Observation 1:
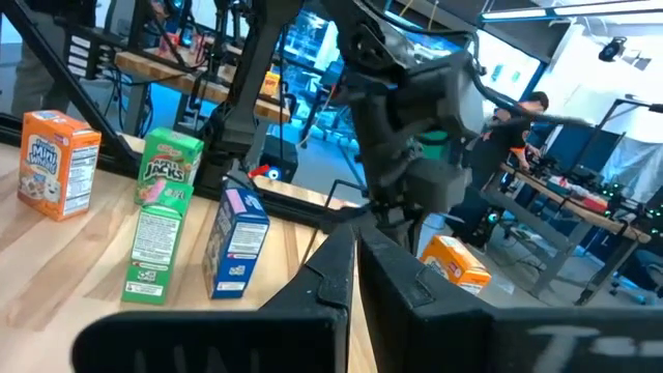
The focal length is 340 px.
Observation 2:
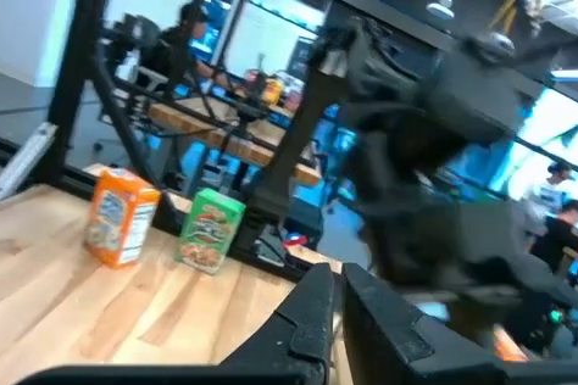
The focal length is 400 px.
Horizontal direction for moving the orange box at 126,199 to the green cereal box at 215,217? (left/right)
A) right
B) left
A
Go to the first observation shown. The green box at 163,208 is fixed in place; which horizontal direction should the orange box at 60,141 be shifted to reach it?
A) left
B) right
B
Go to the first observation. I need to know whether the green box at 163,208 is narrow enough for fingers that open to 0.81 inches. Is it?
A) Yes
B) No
B
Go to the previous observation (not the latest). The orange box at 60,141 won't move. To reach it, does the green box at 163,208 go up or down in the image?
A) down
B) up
B
